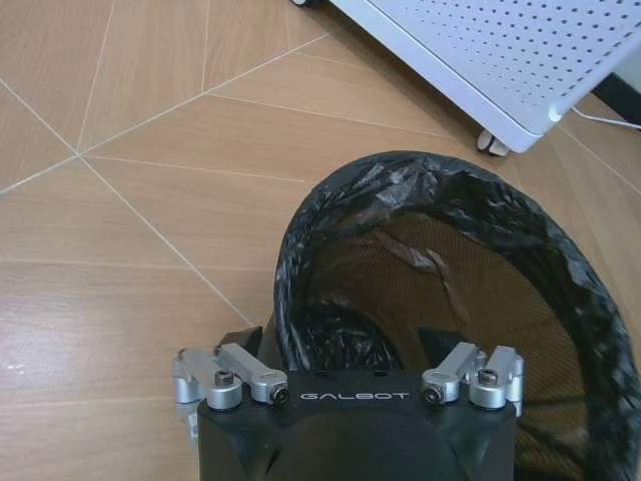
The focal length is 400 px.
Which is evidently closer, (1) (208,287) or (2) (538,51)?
(1) (208,287)

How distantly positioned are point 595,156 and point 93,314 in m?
0.973

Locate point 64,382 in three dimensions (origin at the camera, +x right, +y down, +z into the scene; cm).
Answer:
(-23.4, 12.3, 35.4)

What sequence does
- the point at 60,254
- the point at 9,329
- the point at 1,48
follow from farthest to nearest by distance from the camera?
the point at 1,48 → the point at 60,254 → the point at 9,329

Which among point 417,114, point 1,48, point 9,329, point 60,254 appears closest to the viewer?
point 9,329

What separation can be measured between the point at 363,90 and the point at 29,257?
55.9 cm

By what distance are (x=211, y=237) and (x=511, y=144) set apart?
50.9cm

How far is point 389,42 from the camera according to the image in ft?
2.217

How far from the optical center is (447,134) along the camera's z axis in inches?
28.15

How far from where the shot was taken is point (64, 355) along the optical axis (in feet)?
1.195

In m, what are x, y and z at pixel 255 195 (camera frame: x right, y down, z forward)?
(-0.088, -0.067, 0.523)

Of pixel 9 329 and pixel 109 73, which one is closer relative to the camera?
pixel 9 329

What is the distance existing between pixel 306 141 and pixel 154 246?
27.7 centimetres

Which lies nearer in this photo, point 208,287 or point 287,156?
point 208,287

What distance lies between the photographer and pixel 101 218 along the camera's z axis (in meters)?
0.440

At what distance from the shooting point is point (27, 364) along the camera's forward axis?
35.1cm

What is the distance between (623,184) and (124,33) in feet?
3.229

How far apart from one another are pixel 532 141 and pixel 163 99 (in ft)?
1.884

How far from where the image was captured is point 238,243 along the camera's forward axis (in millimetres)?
483

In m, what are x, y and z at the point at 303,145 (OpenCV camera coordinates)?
(-0.028, -0.152, 0.593)

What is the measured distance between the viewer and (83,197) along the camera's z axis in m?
0.445

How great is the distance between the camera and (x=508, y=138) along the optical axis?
651 mm

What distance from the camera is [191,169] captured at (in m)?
0.510
